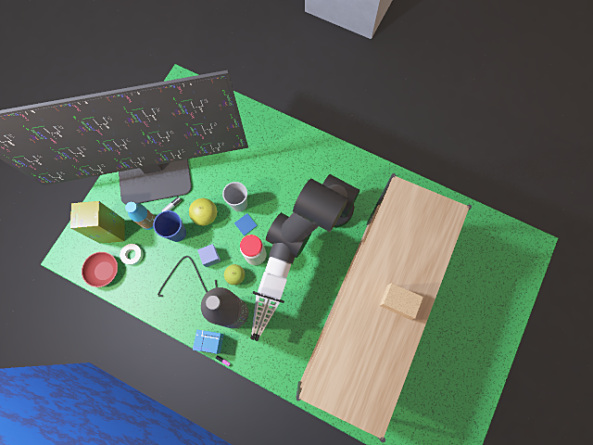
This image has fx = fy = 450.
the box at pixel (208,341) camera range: 1.21 metres
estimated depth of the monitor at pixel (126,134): 1.14 metres
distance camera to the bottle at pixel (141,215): 1.26 metres
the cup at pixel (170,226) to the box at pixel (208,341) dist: 0.37 metres
